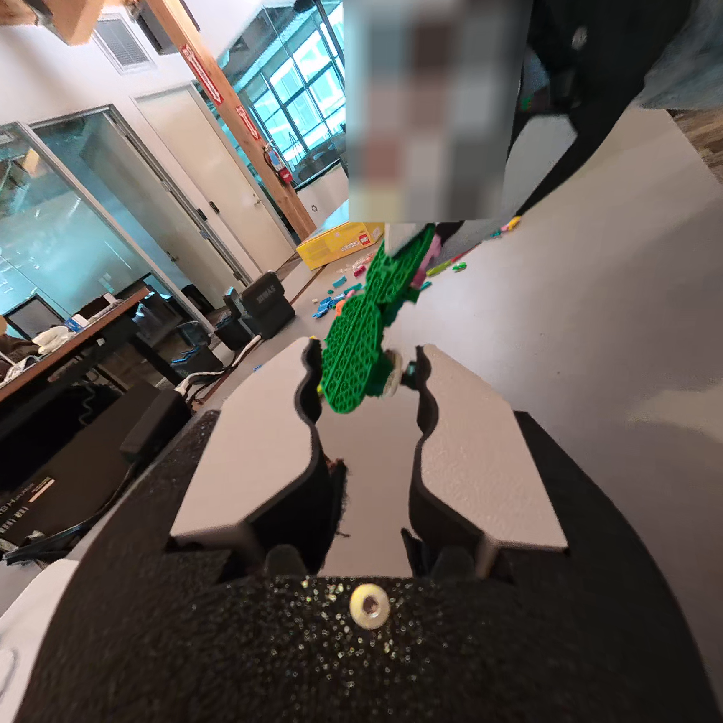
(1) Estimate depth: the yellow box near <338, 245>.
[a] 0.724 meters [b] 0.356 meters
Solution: [a] 0.724 meters
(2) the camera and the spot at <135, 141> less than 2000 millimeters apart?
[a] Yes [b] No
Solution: [b] No
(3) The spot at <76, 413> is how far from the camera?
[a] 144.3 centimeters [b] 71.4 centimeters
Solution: [a] 144.3 centimeters
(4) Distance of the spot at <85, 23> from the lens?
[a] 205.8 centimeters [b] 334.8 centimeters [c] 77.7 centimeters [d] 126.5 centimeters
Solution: [b] 334.8 centimeters
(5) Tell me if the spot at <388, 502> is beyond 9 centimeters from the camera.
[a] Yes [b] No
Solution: [a] Yes
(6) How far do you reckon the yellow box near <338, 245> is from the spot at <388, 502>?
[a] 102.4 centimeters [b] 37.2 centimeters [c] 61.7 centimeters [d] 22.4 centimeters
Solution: [c] 61.7 centimeters
